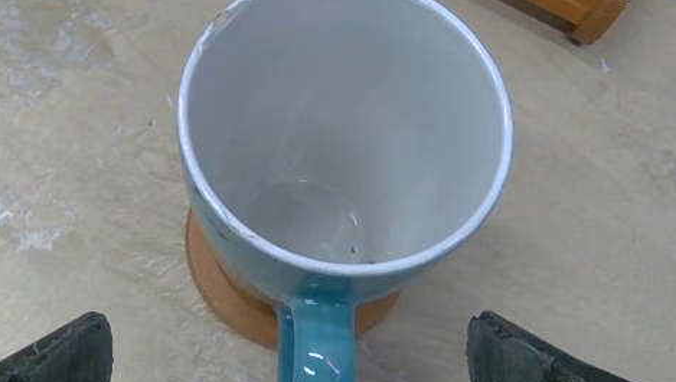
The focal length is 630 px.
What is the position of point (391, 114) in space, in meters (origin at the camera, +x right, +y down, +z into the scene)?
(0.016, -0.023, 0.199)

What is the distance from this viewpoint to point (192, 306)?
0.772 feet

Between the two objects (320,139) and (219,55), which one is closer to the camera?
(219,55)

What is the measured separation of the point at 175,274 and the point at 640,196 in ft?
0.685

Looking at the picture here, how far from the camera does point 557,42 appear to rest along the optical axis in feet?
1.042

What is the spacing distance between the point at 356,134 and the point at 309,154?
2.3 cm

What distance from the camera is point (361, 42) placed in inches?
7.20

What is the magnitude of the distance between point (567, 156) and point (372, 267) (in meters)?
0.186

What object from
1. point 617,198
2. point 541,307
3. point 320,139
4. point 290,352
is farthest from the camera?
point 617,198

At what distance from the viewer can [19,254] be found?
23.0 centimetres

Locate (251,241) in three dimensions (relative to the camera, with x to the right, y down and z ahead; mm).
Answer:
(-19, 11, 134)

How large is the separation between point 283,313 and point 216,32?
2.91 inches

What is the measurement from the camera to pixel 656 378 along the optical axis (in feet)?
0.850

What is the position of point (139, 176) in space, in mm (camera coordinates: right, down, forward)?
(-81, -6, 252)

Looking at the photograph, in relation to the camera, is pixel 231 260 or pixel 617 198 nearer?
pixel 231 260

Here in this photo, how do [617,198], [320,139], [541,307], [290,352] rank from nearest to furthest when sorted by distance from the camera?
[290,352] < [320,139] < [541,307] < [617,198]

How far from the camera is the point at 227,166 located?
0.197 meters

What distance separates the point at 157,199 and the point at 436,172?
0.118 metres

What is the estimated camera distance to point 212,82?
161mm

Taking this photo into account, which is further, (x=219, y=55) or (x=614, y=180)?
(x=614, y=180)

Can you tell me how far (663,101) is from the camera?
0.316 m

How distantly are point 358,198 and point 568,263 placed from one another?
4.01 inches

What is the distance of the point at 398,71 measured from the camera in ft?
0.612
